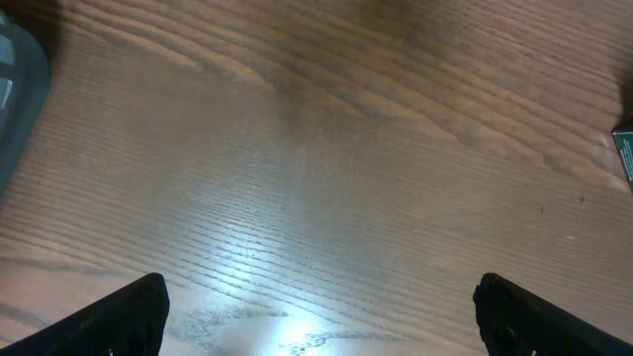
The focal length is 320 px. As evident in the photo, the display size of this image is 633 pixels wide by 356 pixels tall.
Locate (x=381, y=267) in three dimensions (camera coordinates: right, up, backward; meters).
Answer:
(0.055, -0.078, -0.281)

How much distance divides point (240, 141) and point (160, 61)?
0.09 meters

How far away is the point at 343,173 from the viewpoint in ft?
0.89

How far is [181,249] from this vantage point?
26.6 centimetres

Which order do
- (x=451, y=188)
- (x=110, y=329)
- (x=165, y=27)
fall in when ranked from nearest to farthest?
1. (x=110, y=329)
2. (x=165, y=27)
3. (x=451, y=188)

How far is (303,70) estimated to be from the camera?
25.9 cm

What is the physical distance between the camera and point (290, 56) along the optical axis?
0.26 metres

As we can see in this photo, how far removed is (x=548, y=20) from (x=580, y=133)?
0.10 meters

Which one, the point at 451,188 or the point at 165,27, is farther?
the point at 451,188

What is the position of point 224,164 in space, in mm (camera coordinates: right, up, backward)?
(-77, 12, -262)

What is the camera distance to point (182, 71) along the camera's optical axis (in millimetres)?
252

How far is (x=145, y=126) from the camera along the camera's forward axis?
254mm

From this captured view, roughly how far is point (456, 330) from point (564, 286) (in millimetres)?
109

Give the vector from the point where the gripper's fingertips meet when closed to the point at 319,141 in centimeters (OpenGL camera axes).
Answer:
(0.2, 6.4, -17.1)

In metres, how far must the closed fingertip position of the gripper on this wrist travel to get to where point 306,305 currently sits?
0.20

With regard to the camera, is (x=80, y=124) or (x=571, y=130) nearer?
(x=80, y=124)

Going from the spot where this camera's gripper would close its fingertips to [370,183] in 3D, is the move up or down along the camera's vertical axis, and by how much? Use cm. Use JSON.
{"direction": "up", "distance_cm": 3.0}

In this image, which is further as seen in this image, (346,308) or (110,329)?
(346,308)

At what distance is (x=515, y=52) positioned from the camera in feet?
0.89

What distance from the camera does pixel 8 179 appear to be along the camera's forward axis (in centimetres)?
24.8

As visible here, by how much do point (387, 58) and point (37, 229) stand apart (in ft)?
1.04

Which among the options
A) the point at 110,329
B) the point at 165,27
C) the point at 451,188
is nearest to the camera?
the point at 110,329

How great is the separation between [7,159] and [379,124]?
0.29 meters

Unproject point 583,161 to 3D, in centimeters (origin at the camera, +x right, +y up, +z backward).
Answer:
(23.7, 1.5, -28.4)

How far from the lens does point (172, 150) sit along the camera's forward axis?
0.846 feet

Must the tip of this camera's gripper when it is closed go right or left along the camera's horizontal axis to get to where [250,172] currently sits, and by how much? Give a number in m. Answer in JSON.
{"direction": "left", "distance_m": 0.055}

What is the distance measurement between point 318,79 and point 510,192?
195 mm
